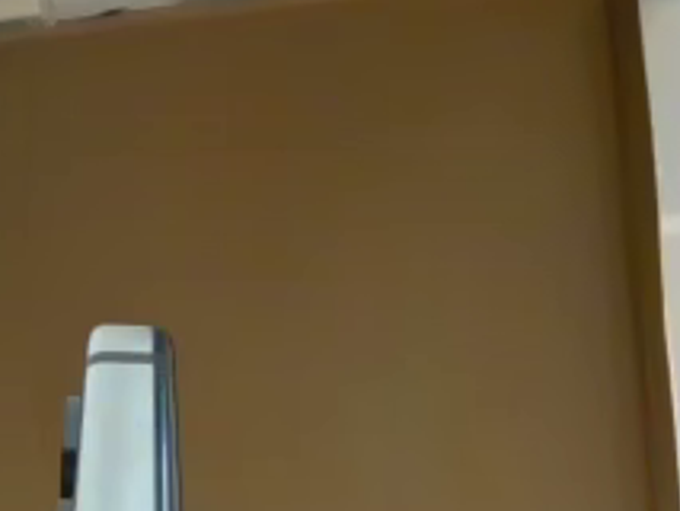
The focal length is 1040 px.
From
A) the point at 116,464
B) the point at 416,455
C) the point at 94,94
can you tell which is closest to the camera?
the point at 116,464

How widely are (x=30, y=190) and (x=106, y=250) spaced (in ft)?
0.31

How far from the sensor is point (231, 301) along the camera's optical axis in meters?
0.99

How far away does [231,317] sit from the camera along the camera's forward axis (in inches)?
39.17

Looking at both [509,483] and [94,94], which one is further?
[509,483]

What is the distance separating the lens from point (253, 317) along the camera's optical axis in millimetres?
998

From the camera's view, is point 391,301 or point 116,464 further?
point 391,301

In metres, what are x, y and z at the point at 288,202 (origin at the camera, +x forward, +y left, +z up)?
(0.993, 0.052, 0.050)

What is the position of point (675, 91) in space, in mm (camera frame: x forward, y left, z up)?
(2271, -660, 334)

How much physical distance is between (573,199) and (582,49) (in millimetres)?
138

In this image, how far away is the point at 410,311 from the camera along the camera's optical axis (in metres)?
1.01

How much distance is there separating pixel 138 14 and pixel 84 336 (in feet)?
1.02

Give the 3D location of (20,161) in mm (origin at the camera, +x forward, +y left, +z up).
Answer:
(961, 306, 91)

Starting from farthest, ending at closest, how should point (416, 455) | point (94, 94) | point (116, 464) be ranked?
point (416, 455)
point (94, 94)
point (116, 464)

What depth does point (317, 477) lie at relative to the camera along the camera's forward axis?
3.334 ft

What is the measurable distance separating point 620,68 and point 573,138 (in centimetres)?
7.7

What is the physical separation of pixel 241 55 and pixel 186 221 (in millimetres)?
164

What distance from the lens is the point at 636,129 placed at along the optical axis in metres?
1.01

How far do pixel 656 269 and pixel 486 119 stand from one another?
0.20m

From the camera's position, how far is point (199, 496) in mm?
1005

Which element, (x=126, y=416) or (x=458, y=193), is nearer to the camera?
(x=126, y=416)

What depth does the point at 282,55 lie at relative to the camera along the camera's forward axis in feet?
3.22

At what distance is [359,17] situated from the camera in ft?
3.24
